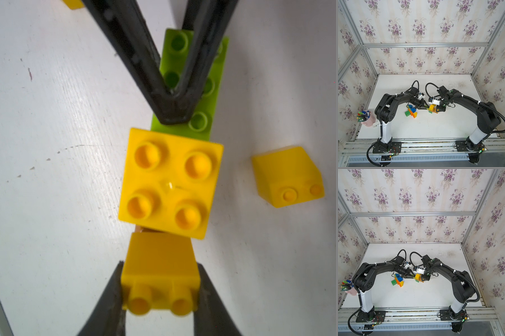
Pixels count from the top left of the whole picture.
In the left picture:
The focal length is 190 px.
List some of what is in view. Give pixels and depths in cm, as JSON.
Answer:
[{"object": "white table", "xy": [34, 144], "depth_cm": 16.6}, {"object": "adjoining lime-green studded plate", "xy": [211, 95], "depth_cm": 8.5}, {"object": "small yellow sloped plastic brick", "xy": [159, 253], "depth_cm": 8.4}, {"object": "yellow four-stud square brick", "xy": [170, 182], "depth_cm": 7.0}]

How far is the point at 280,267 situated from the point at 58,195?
0.677 ft

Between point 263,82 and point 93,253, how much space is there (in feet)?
0.658

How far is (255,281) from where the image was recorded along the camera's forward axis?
0.559 ft

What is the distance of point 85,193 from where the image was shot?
0.169 meters

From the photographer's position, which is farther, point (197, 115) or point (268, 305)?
point (268, 305)

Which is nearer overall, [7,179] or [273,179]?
[273,179]

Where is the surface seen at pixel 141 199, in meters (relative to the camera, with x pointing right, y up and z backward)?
(-0.010, -0.011, -0.072)

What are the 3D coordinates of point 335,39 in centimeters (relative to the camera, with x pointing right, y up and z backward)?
(12.0, 8.7, -14.2)

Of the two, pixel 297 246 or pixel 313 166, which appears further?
pixel 297 246

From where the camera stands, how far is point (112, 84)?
155mm

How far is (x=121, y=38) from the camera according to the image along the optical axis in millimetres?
59

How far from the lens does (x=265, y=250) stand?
0.545 ft

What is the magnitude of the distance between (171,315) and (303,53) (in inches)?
9.17

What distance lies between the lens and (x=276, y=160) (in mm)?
142

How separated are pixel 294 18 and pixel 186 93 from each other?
0.131m

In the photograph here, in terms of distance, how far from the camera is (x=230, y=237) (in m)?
0.166

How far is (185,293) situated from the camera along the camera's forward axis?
7.1cm
